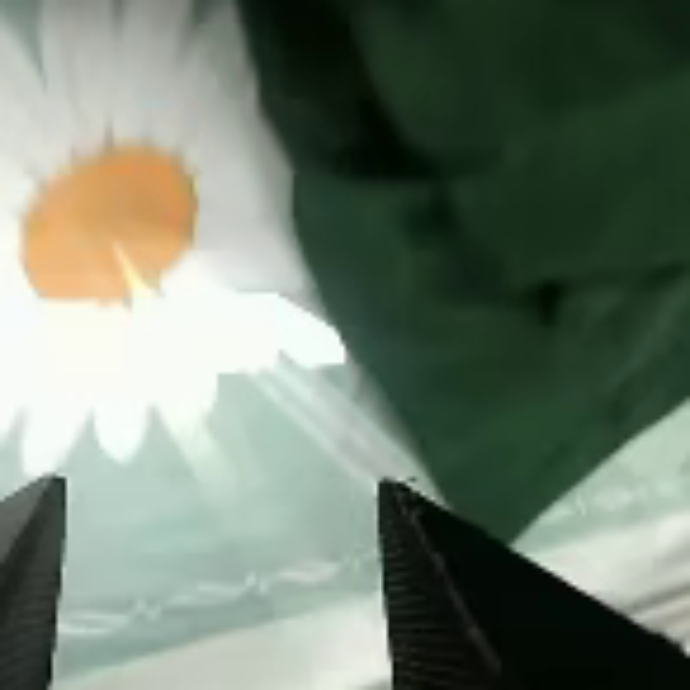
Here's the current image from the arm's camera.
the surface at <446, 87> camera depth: 27.1 centimeters
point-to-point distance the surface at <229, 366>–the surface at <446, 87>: 8.4 centimeters
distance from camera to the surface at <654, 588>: 50.2 centimeters
